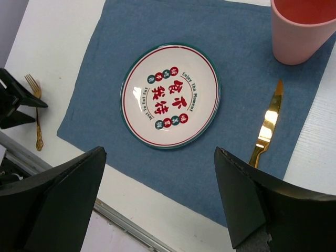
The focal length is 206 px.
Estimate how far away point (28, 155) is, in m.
0.538
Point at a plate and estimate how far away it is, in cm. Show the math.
Location: (170, 95)
Edge pixels: (142, 141), (198, 52)
Size in the image = √((198 − 142)² + (141 − 52)²) = 105 px
Actual size ≈ 19.4 cm
Distance = focal length × actual size / size in the image = 206 × 19.4 / 105 = 38.1 cm
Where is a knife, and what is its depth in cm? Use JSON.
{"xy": [267, 126], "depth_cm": 32.5}
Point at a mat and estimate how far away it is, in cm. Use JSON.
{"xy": [105, 105], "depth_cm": 45.5}
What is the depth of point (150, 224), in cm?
38.4
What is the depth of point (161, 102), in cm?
40.0
